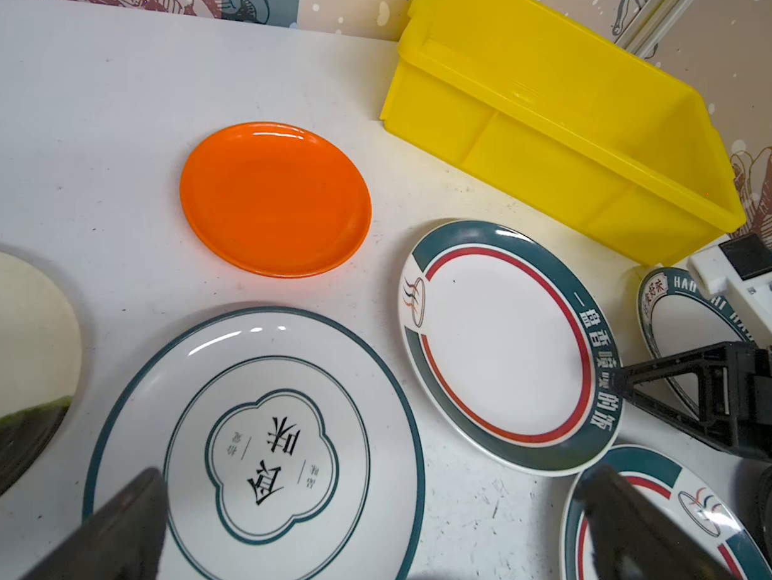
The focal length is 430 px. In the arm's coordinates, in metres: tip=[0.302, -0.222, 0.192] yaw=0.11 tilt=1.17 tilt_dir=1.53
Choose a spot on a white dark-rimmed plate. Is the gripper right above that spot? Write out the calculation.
White dark-rimmed plate: pixel (265, 412)
Where the gripper would land: (263, 557)
Gap right in the image: about -0.010 m
Gap up in the image: about 0.070 m
Image right, in the arm's axes = (cos(yaw), sin(yaw)) = (cos(0.11), sin(0.11)) = (0.994, 0.110)
Image up, in the arm's axes = (-sin(yaw), cos(yaw)) = (-0.110, 0.994)
Move = gap right * image right + gap up * image up = -0.010 * (0.994, 0.110) + 0.070 * (-0.110, 0.994) = (-0.018, 0.068) m
Target = tip + move = (0.302, -0.222) + (-0.018, 0.068) = (0.284, -0.154) m
Length of the move = sqrt((-0.018)^2 + 0.068^2) = 0.070 m
Lined up (within 0.02 m)? 0.070 >= 0.02, so no
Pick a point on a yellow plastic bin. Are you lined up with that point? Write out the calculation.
Yellow plastic bin: pixel (618, 160)
Where the gripper would land: (263, 557)
Gap right in the image: about 0.268 m
Gap up in the image: about 0.285 m
Image right, in the arm's axes = (cos(yaw), sin(yaw)) = (cos(0.11), sin(0.11)) = (0.994, 0.110)
Image up, in the arm's axes = (-sin(yaw), cos(yaw)) = (-0.110, 0.994)
Move = gap right * image right + gap up * image up = 0.268 * (0.994, 0.110) + 0.285 * (-0.110, 0.994) = (0.235, 0.313) m
Target = tip + move = (0.302, -0.222) + (0.235, 0.313) = (0.537, 0.091) m
Length of the move = sqrt(0.235^2 + 0.313^2) = 0.391 m
Lined up (within 0.02 m)? 0.391 >= 0.02, so no
